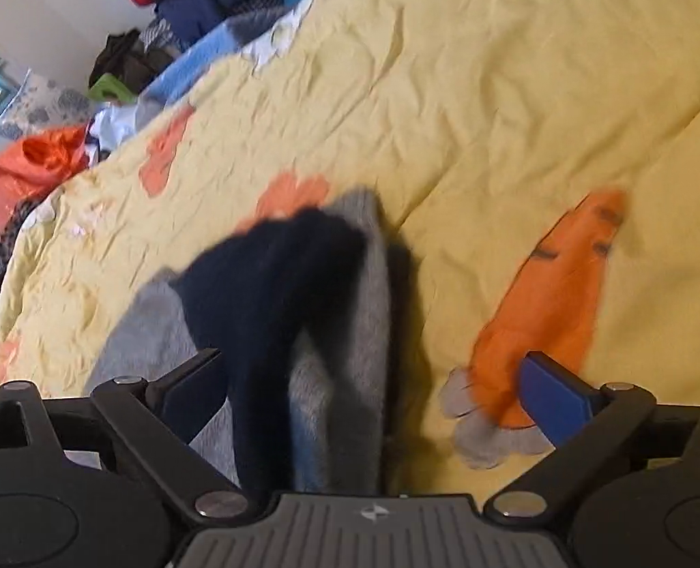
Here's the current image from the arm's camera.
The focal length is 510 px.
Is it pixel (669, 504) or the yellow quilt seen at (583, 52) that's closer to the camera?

pixel (669, 504)

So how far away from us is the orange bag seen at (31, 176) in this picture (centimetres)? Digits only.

92.3

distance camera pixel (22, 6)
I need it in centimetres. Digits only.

216.6

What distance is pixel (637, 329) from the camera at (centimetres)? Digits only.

12.9

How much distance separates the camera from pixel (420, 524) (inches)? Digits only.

2.2

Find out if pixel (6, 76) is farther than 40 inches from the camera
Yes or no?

Yes.

